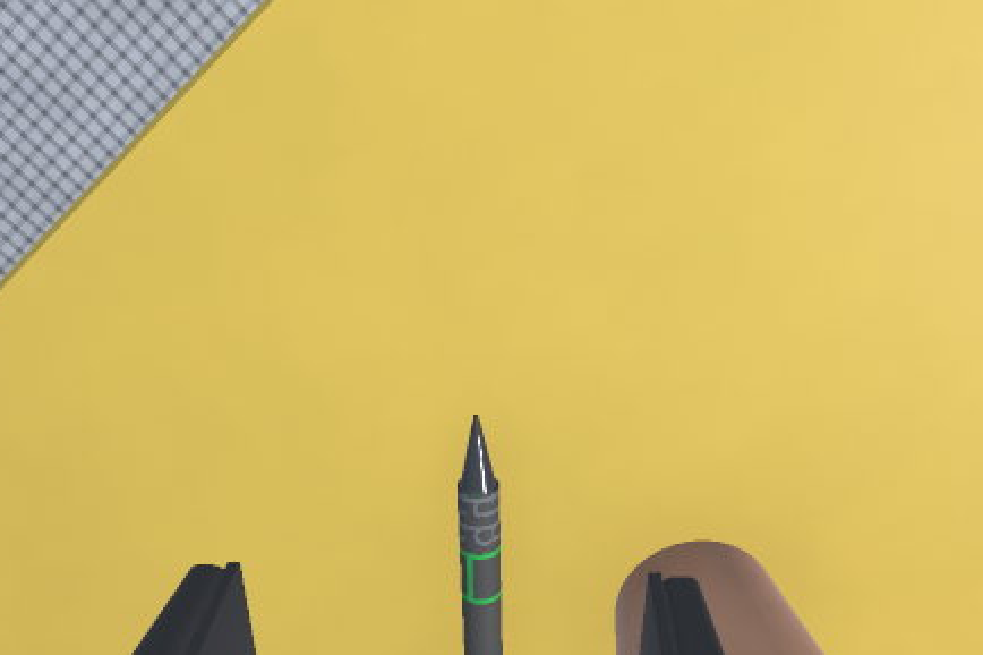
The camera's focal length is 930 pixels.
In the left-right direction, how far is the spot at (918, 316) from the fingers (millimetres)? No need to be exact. 133mm to the right
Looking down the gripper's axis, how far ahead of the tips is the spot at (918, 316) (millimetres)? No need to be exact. 185mm
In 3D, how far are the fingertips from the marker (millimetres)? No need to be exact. 201mm
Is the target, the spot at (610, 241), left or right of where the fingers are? right
